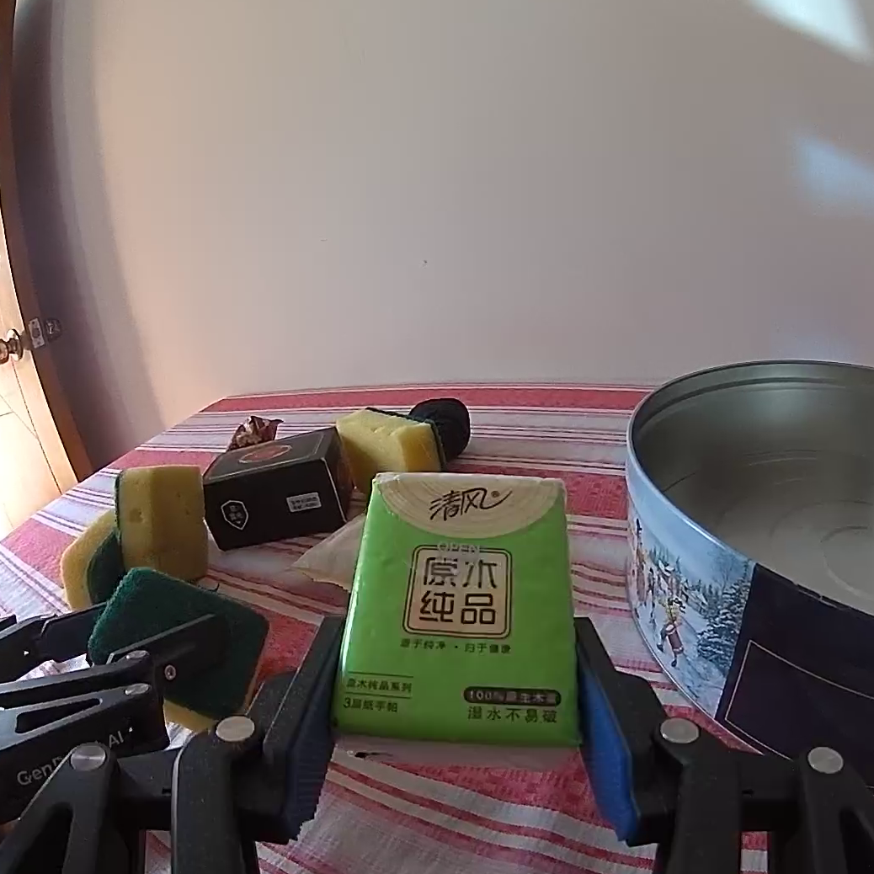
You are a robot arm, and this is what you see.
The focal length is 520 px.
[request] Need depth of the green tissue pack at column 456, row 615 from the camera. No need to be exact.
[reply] Roughly 10 centimeters
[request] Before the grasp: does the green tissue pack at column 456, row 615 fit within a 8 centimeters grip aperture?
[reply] Yes
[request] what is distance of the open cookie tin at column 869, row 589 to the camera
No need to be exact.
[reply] Roughly 19 centimeters
